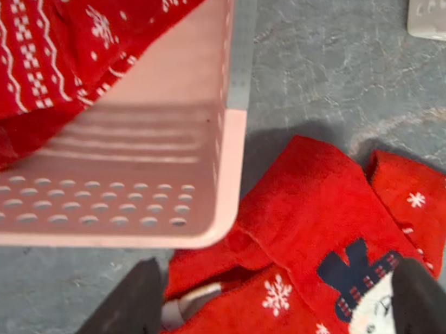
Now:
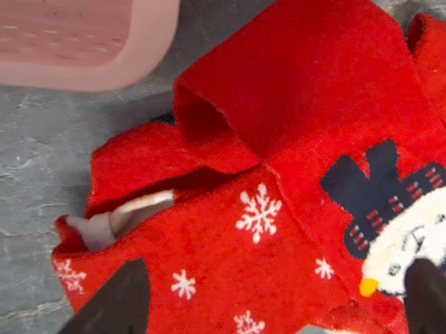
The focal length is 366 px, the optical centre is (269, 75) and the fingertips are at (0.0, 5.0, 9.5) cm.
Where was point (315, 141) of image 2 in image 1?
[311, 243]
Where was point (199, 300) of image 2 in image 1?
out of view
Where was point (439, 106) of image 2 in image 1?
[393, 211]
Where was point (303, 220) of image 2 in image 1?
[306, 297]
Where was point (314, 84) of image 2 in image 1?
[308, 207]
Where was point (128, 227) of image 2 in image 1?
[191, 310]
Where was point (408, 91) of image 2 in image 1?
[370, 206]
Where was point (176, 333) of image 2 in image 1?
out of view
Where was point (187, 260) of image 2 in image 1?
[231, 331]
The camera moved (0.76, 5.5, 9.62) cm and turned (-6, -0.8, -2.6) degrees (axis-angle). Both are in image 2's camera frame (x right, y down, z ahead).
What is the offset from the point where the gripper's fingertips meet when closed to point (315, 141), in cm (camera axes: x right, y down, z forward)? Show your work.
Match in image 1: (311, 243)
Lens distortion: small, but non-square pixels can throw off triangulation
Depth ≈ 15.6 cm
Right of the camera = (x - centre x) × depth / focal length = (315 - 269) × 15.6 / 366 = 2.0 cm
Down from the camera = (y - centre y) × depth / focal length = (141 - 75) × 15.6 / 366 = 2.8 cm
From the fingertips = (right, down, depth) - fingertips = (2.0, 2.8, 15.6) - (0.0, 5.0, 9.5) = (2.0, -2.2, 6.1) cm
Would the fingertips close on that exact spot? no
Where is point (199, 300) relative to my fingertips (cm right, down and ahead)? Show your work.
Match in image 1: out of view, so can't triangulate
Depth ≈ 16.1 cm
Right of the camera ≈ -3.1 cm
Down from the camera ≈ 9.3 cm
From the fingertips = (right, down, depth) - fingertips = (-3.1, 9.3, 16.1) - (0.0, 5.0, 9.5) = (-3.1, 4.3, 6.6) cm
Would the fingertips close on that exact spot? no
